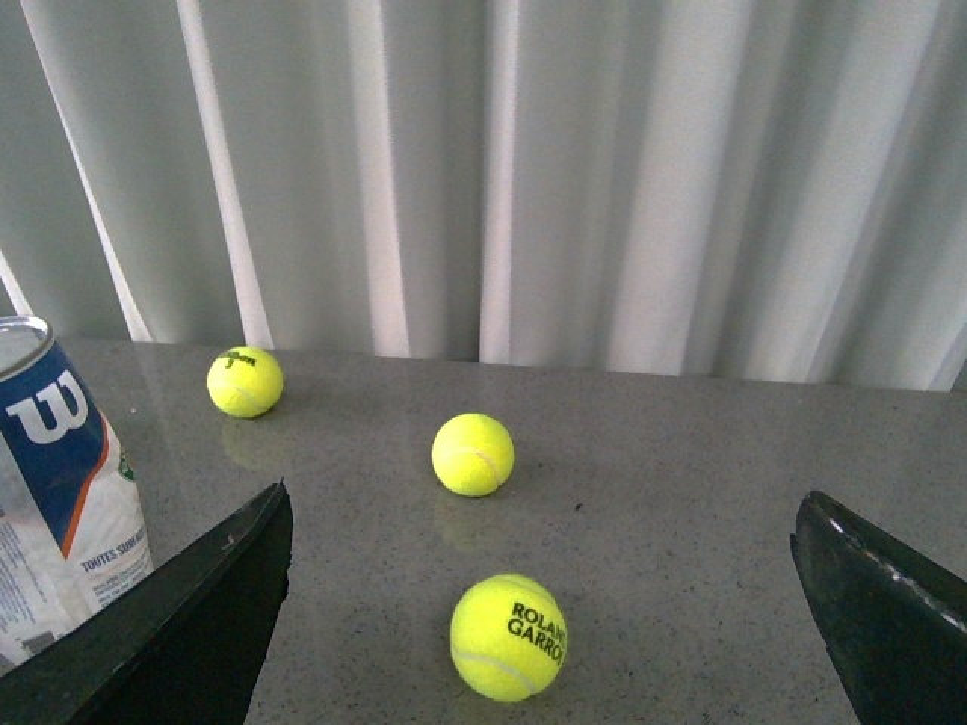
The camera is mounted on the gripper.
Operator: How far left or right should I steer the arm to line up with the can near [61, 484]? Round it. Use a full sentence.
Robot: The side-to-side move that centers the gripper on the can near [61, 484] is 19 centimetres to the left.
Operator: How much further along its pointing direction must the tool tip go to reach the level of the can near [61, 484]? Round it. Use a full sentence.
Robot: Moving straight along its axis, the tool tip reaches the level of the can near [61, 484] after 12 centimetres.
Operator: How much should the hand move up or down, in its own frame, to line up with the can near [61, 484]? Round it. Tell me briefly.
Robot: Shift 10 centimetres down.
